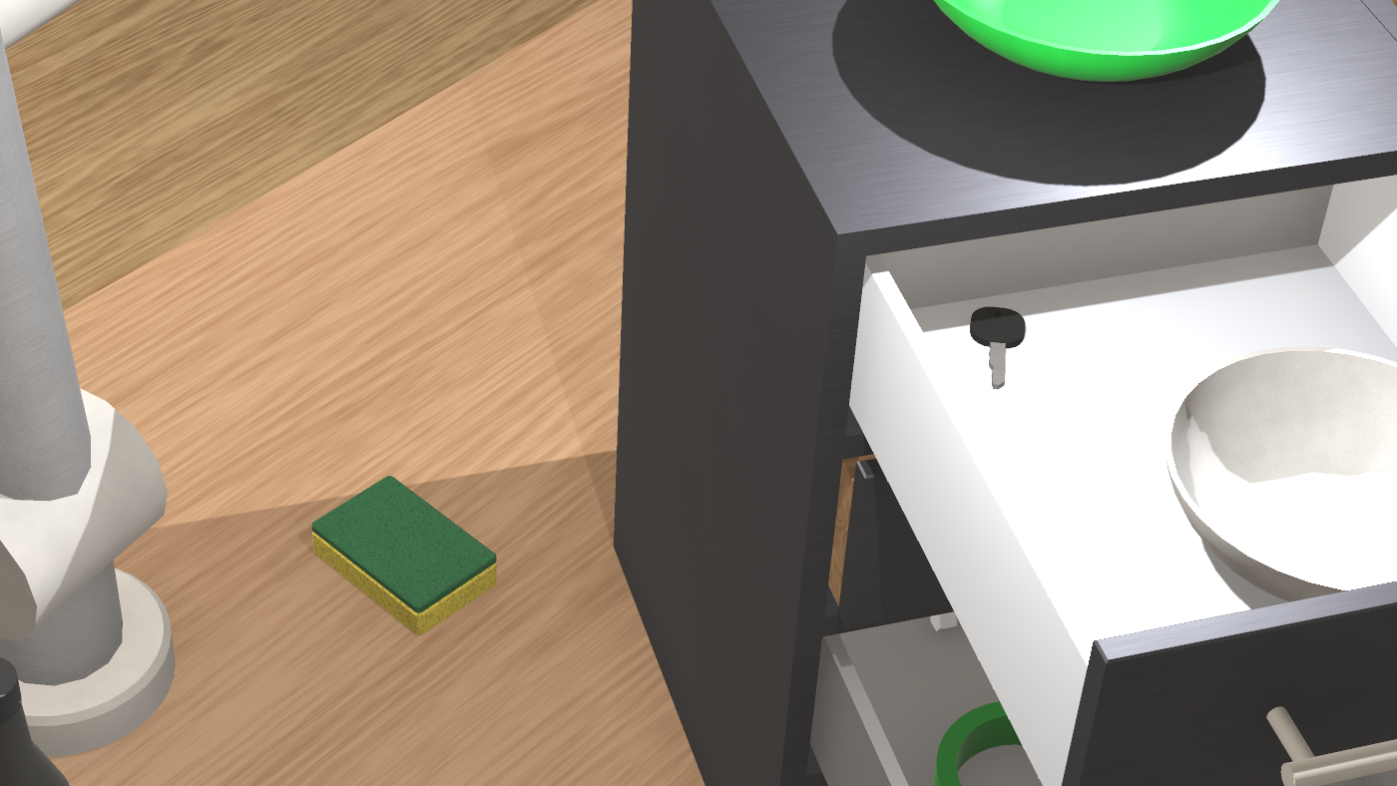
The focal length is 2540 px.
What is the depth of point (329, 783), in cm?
147.3
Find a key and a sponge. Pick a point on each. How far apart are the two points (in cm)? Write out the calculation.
Key: pixel (997, 336), depth ≈ 121.0 cm
Sponge: pixel (404, 555), depth ≈ 157.7 cm
Offset across the image ≈ 34.9 cm
Depth offset = 157.7 − 121.0 = 36.7 cm
Distance = √(offset across the image² + depth offset²) = √(34.9² + 36.7²) = 50.6 cm
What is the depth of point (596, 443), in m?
1.701
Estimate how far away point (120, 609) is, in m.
1.503
